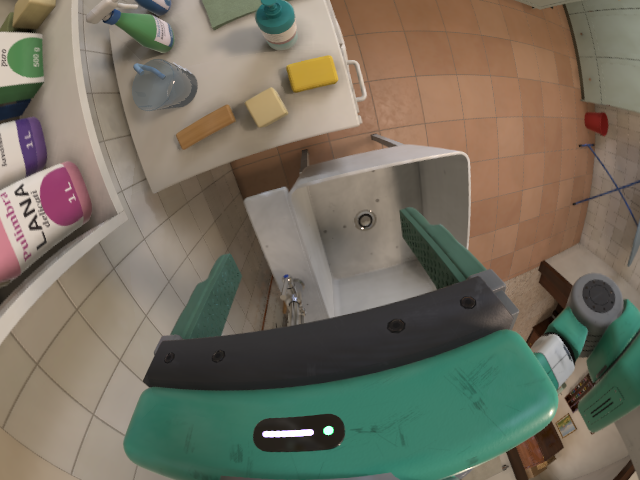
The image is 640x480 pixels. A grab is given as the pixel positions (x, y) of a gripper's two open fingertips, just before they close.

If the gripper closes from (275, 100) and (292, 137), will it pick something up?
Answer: No

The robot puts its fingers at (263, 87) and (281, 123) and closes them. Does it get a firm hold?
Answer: Yes

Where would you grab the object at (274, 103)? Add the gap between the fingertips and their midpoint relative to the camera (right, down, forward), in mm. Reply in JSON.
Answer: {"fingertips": [[249, 118], [285, 98]], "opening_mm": 86, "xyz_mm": [-110, -275, 447]}

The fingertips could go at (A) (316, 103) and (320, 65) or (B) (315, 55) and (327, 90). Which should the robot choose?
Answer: B

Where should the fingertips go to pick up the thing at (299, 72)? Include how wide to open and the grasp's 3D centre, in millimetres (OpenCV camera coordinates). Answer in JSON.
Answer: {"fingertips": [[306, 58], [317, 92]], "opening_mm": 86, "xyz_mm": [-17, -355, 439]}

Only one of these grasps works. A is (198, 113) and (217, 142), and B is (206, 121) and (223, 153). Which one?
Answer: A

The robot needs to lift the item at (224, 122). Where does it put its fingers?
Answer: [[203, 114], [213, 139]]

